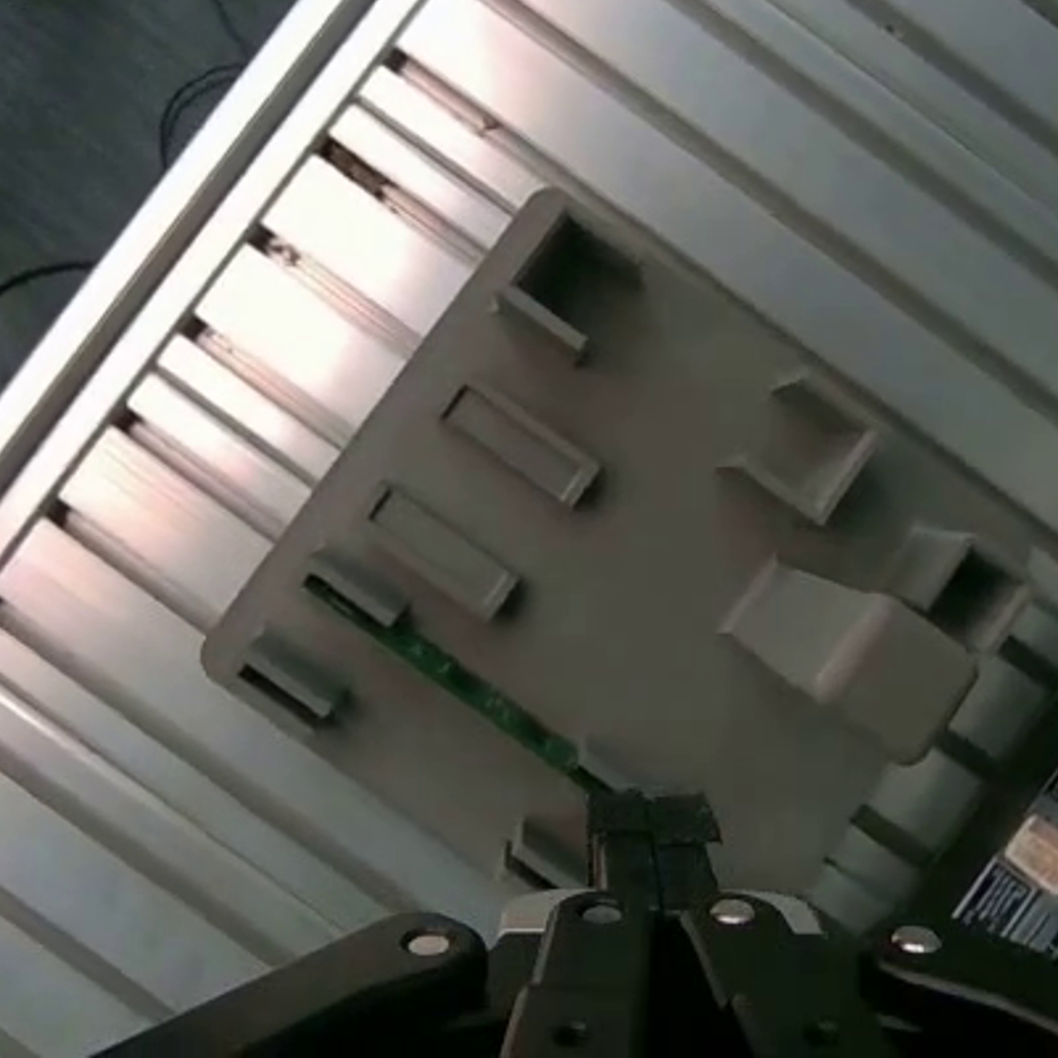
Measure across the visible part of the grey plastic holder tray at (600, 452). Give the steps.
Real size ≈ 21.6 cm
Edge pixels: (373, 414), (875, 778)
Size in the image = sqrt((875 - 373)^2 + (778 - 414)^2) = 620 px
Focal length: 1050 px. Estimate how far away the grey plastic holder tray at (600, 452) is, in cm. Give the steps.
Depth = focal length * real size / size in the image = 1050 * 21.6 / 620 = 36.6 cm
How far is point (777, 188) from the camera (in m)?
0.374
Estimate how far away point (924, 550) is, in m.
0.349
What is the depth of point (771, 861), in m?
0.363
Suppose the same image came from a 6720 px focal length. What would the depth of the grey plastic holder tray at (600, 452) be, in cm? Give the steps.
Depth = focal length * real size / size in the image = 6720 * 21.6 / 620 = 234.1 cm
